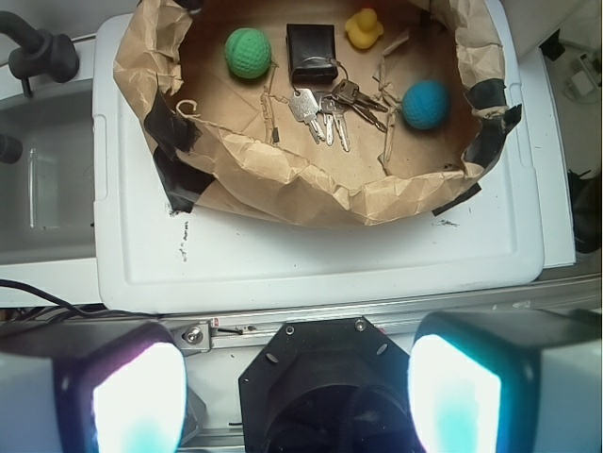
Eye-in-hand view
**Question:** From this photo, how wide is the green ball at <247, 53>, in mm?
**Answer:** roughly 41 millimetres

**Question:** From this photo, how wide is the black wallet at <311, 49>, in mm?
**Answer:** roughly 41 millimetres

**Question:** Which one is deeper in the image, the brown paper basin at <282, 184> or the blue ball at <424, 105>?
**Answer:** the blue ball

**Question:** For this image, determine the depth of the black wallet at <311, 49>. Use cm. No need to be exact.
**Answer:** roughly 27 centimetres

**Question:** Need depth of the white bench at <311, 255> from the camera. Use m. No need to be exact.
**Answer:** roughly 0.28 metres

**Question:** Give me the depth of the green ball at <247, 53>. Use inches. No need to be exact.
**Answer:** roughly 10 inches

